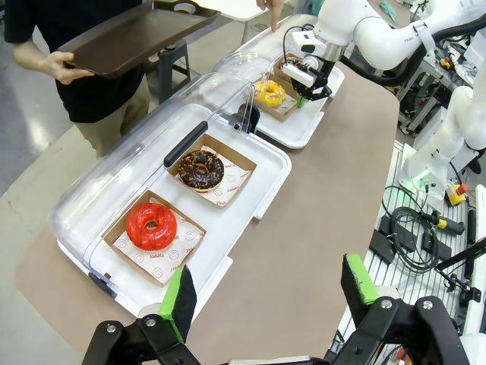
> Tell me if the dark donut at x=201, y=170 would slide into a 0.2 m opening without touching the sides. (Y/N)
Y
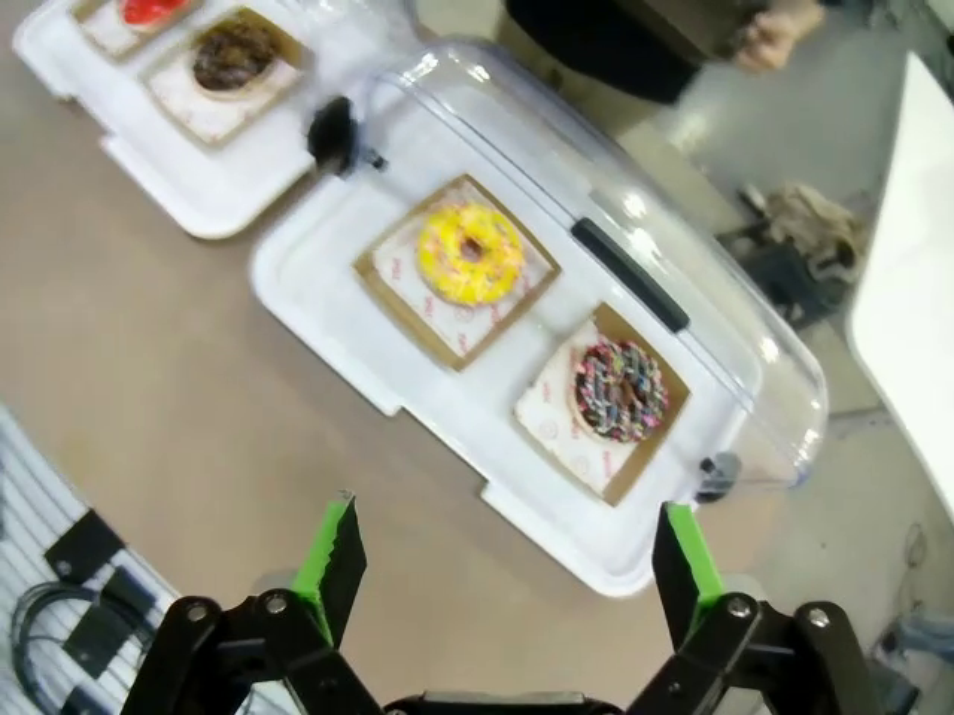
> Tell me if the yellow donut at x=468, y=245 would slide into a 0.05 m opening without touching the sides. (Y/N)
N
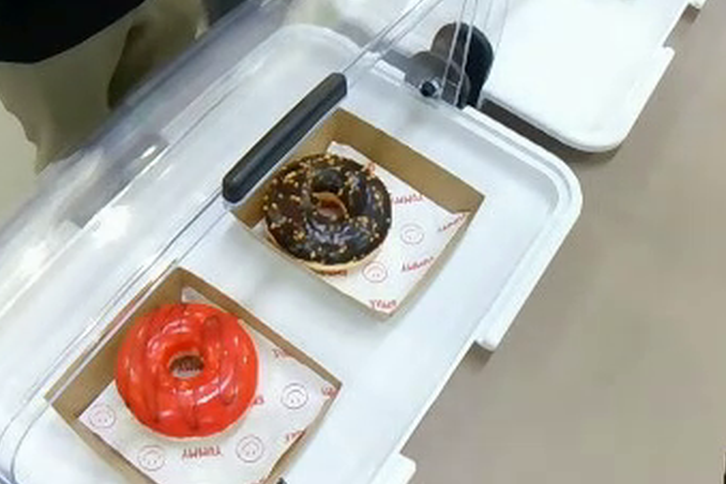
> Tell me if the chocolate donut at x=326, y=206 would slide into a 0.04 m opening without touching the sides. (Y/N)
N
